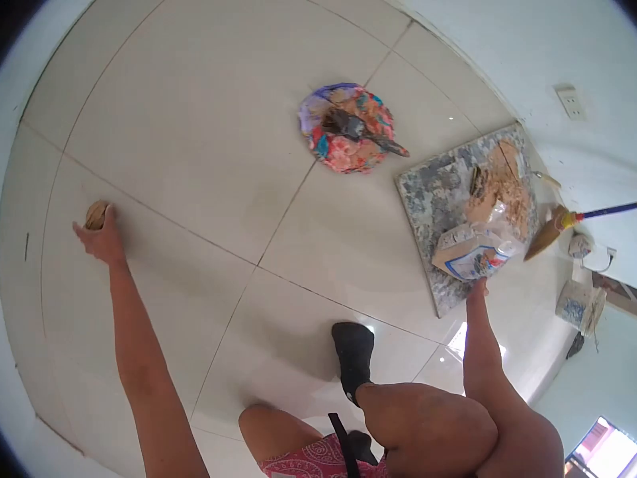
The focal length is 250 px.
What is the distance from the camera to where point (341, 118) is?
0.421 meters

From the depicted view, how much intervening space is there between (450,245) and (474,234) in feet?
0.212

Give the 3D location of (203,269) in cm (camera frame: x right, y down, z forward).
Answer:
(-23.7, 6.1, 46.2)

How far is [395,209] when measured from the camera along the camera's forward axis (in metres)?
0.523

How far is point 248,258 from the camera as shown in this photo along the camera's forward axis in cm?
47.5

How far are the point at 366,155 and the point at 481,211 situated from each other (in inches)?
15.04

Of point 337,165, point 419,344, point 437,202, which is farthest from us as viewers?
point 419,344

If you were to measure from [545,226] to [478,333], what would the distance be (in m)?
0.699

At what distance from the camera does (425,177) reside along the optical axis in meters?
0.517

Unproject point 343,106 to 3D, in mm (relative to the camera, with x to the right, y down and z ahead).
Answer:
(48, -271, 447)

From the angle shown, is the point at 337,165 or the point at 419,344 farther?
the point at 419,344

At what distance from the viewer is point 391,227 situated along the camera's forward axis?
530 millimetres

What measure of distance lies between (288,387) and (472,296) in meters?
0.540

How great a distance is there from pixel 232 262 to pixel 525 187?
3.043 feet

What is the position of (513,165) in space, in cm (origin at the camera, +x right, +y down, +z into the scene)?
(60.7, -24.2, 56.6)

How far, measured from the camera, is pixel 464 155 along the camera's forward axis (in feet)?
1.722

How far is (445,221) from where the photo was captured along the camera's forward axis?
0.556 meters

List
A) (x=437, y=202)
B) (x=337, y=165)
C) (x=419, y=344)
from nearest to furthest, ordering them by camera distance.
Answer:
(x=337, y=165), (x=437, y=202), (x=419, y=344)

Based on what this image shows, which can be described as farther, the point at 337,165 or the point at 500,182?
the point at 500,182

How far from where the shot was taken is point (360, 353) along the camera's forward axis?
56.2cm

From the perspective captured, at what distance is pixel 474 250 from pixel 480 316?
0.149 meters

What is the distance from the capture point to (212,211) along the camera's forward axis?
446 millimetres
